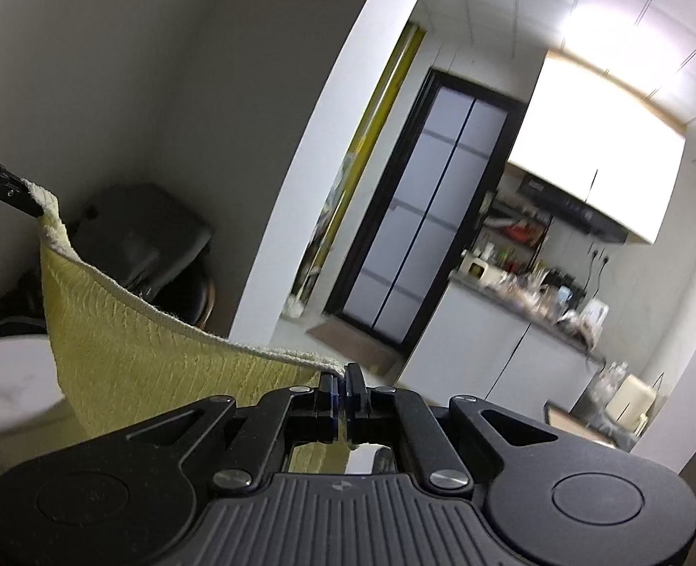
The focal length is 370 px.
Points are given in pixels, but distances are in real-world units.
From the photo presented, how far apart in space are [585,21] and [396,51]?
4.317 ft

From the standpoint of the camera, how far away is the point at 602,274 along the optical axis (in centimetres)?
191.0

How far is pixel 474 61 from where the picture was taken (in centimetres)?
205.5

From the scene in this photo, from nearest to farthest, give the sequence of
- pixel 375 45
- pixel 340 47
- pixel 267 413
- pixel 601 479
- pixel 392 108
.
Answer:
pixel 601 479
pixel 267 413
pixel 340 47
pixel 375 45
pixel 392 108

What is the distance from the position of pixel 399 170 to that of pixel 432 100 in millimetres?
552

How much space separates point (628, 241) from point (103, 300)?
228.6 cm

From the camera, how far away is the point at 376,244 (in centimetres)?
251.9

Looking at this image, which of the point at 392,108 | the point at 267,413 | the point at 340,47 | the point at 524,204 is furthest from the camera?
the point at 392,108

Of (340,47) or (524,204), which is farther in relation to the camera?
(524,204)

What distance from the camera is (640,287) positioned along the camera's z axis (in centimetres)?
180.8

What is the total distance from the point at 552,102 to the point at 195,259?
74.97 inches

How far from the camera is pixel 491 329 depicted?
178.2 centimetres

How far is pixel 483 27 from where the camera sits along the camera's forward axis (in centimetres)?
172.5

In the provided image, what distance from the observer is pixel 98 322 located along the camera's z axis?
0.149 metres

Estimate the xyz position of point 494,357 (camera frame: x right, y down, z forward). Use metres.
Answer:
(0.768, 0.386, 1.791)

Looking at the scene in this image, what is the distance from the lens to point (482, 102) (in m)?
2.116

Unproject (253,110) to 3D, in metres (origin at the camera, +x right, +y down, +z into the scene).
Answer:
(-0.220, -0.402, 0.772)

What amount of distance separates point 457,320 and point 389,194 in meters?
1.007

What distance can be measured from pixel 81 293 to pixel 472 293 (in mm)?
1823

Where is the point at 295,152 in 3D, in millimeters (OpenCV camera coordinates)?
(-113, -281, 754)

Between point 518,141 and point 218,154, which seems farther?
point 518,141

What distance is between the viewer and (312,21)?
692mm
